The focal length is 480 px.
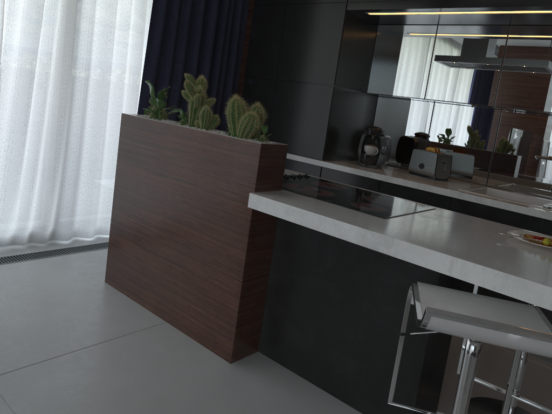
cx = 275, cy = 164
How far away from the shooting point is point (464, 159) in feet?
11.7

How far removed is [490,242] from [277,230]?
0.87m

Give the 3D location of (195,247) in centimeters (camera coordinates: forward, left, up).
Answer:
(220, 37, -38)

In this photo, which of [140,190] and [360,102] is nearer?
[140,190]

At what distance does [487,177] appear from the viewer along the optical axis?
11.4ft

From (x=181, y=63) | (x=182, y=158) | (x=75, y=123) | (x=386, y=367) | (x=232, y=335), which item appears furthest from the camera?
(x=181, y=63)

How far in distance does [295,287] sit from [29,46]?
2.13 m

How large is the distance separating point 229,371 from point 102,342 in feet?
1.90

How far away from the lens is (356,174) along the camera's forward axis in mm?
3393

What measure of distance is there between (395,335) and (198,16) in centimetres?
280

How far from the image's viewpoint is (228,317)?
6.76ft

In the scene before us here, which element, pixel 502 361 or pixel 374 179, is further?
pixel 374 179

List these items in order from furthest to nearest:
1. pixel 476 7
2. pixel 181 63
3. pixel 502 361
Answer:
pixel 181 63 → pixel 476 7 → pixel 502 361

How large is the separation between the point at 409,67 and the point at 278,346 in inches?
94.3

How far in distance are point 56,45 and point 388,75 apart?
2389mm

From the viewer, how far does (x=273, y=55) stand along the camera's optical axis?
388 cm

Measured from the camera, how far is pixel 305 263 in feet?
6.61

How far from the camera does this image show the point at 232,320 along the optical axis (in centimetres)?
205

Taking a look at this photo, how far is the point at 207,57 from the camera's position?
378 cm

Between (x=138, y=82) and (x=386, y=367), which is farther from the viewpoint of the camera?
(x=138, y=82)

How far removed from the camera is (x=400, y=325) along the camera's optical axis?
5.71 feet

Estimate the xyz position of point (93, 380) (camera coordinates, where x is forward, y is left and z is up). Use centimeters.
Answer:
(181, 69, -82)

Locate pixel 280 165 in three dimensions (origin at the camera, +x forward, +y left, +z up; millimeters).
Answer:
(2057, -20, -3)
